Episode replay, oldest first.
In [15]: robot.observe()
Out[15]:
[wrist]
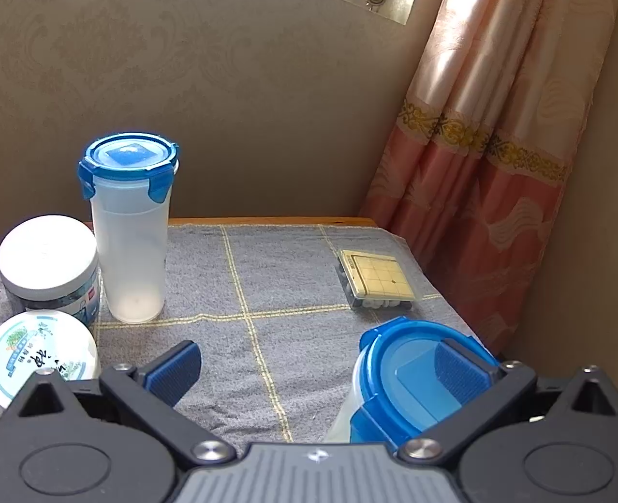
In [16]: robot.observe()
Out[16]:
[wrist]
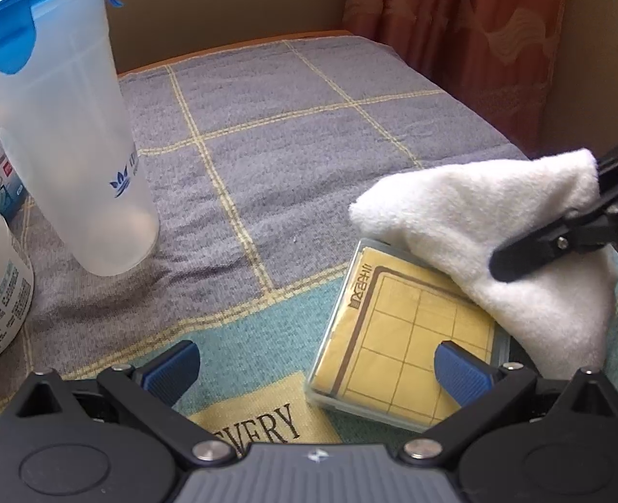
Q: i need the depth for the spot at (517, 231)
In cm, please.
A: 15.8 centimeters
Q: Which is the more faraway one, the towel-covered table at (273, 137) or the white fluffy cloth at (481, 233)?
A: the towel-covered table
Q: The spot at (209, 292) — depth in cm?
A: 19.6 centimeters
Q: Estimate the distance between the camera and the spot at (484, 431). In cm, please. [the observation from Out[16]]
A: 6.6 centimeters
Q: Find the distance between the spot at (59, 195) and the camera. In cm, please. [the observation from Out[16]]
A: 13.7 centimeters
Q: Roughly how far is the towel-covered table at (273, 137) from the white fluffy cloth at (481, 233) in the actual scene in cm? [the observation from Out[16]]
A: 18.5 centimeters
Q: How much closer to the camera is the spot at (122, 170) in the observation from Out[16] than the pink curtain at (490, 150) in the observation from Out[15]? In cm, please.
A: 56.2 centimeters
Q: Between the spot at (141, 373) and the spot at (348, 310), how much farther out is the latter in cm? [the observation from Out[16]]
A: 6.8 centimeters
